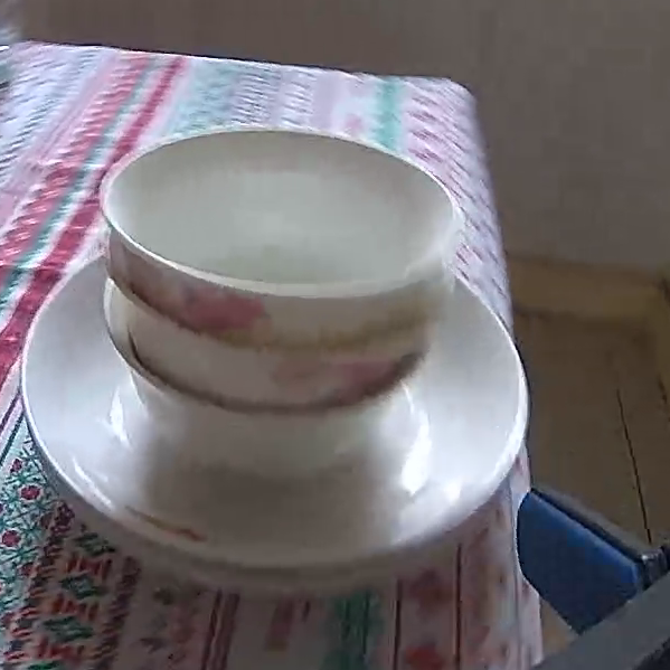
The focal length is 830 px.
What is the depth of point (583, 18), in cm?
101.0
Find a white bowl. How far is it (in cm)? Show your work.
Position in the image: (246, 377)
Endpoints: (126, 335), (401, 382)
Size in the image = √((401 − 126)² + (382 − 335)²) = 279 px
Real size ≈ 8.6 cm
Distance from the camera = focal length × real size ÷ size in the image = 830 × 8.6 ÷ 279 = 25.6 cm
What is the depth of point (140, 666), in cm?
24.6
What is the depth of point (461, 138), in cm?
54.5
